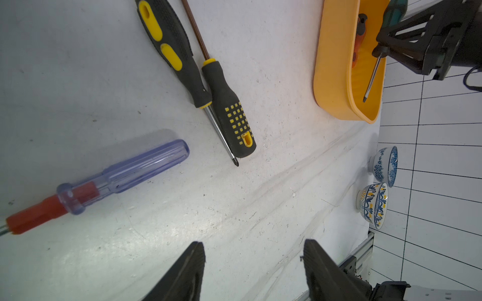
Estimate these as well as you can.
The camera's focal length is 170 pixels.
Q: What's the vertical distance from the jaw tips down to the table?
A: 9.2 centimeters
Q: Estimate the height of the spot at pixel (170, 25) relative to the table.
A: 2.6 centimeters
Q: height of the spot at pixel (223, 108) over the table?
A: 2.1 centimeters
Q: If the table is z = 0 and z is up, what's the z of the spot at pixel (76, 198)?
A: 1.6 centimeters
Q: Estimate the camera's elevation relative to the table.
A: 16.0 centimeters
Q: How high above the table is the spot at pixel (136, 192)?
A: 0.0 centimeters
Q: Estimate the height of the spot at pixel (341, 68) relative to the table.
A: 5.4 centimeters
